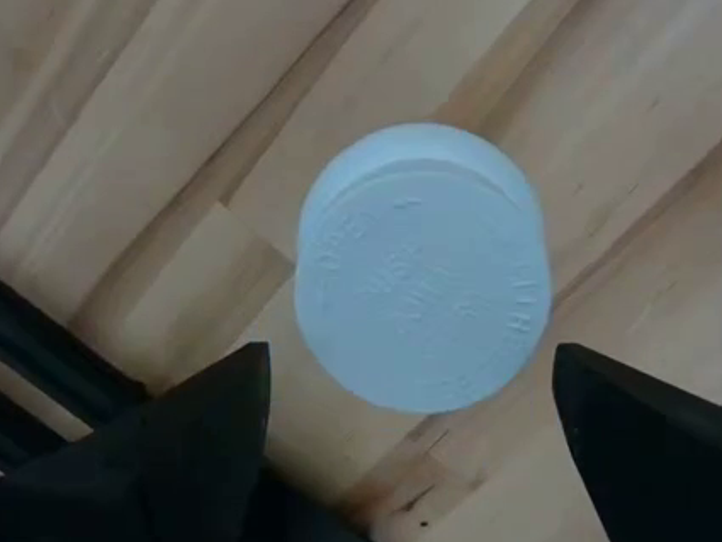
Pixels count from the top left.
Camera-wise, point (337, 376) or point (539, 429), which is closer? Point (337, 376).
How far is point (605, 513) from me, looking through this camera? 8.8 centimetres.
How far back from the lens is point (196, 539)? 7.1 centimetres.
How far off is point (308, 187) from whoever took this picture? 23.4 centimetres.
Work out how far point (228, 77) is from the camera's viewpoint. 22.4 centimetres.
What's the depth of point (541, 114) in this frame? 21.7 centimetres.
